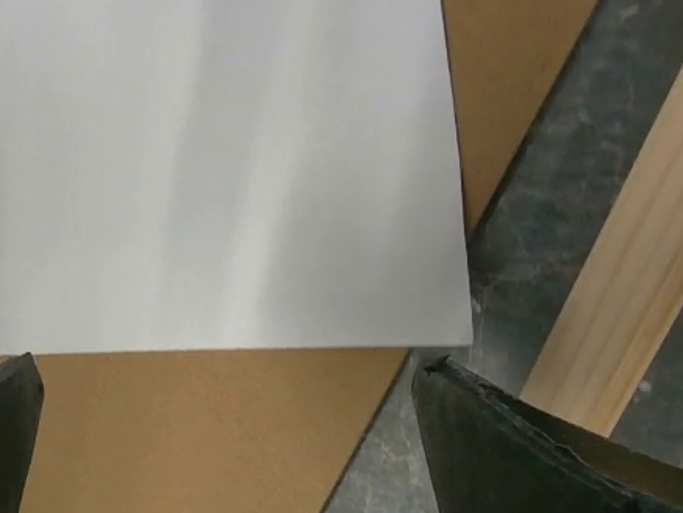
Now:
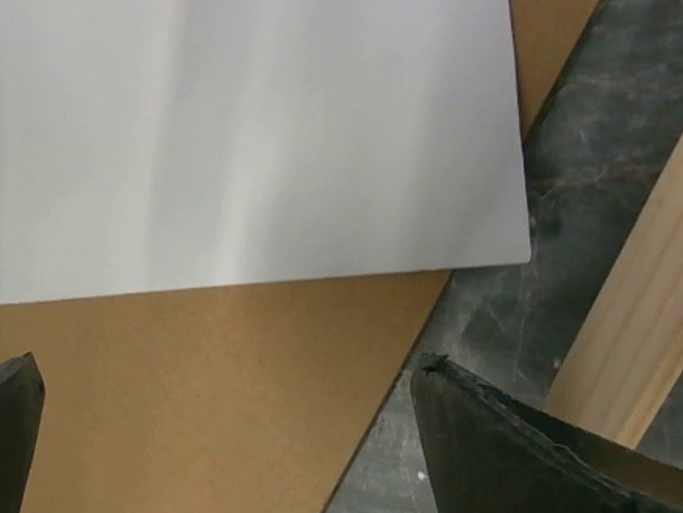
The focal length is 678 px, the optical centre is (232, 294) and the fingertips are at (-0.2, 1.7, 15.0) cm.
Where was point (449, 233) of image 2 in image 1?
[409, 313]
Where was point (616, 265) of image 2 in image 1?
[545, 348]
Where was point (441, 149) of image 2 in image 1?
[400, 240]
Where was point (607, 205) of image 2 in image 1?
[540, 299]
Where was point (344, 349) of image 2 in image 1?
[315, 413]
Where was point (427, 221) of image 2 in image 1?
[392, 302]
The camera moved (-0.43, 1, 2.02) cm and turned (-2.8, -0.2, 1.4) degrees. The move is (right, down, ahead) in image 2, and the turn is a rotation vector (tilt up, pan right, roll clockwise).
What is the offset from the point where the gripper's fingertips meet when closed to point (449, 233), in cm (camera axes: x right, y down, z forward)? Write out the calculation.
Match in image 1: (409, 313)
Lens distortion: small
With the camera's turn undone = (409, 313) rotated by (2.8, 0.2, -1.4) degrees = (412, 276)
Parallax in y = 276 − 233 = 43 px
Pixels from centre = 276 − 294 = -18 px
Depth = (focal length × move down − pixels from centre × move ahead) ÷ parallax = (678 × 1 − (-18) × 2.02) ÷ 43 = (678 − (-36.36)) ÷ 43 = 714.36 ÷ 43 = 16.6 cm
Right of the camera = (x − centre x) × depth ÷ focal length = (449 − 232) × 16.6 ÷ 678 = 5.3 cm
Down from the camera = (y − centre y) × depth ÷ focal length = (233 − 294) × 16.6 ÷ 678 = -1.5 cm
Offset = (right, down, depth) − fingertips = (5.3, -1.5, 16.6) − (-0.2, 1.7, 15.0) = (5.5, -3.2, 1.6) cm
Between the fingers? no
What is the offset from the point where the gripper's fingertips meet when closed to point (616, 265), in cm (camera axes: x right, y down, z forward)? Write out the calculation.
Match in image 1: (545, 348)
Lens distortion: small
With the camera's turn undone = (545, 348) rotated by (2.8, 0.2, -1.4) degrees = (548, 307)
Parallax in x = 548 − 616 = -68 px
Pixels from centre = 548 − 232 = 316 px
Depth = (focal length × move right − pixels from centre × move ahead) ÷ parallax = (678 × (-0.43) − 316 × 2.02) ÷ (-68) = (-291.54 − 638.32) ÷ (-68) = -929.86 ÷ (-68) = 13.7 cm
Right of the camera = (x − centre x) × depth ÷ focal length = (616 − 232) × 13.7 ÷ 678 = 7.8 cm
Down from the camera = (y − centre y) × depth ÷ focal length = (265 − 294) × 13.7 ÷ 678 = -0.6 cm
Offset = (right, down, depth) − fingertips = (7.8, -0.6, 13.7) − (-0.2, 1.7, 15.0) = (8.0, -2.3, -1.3) cm
Between the fingers? no
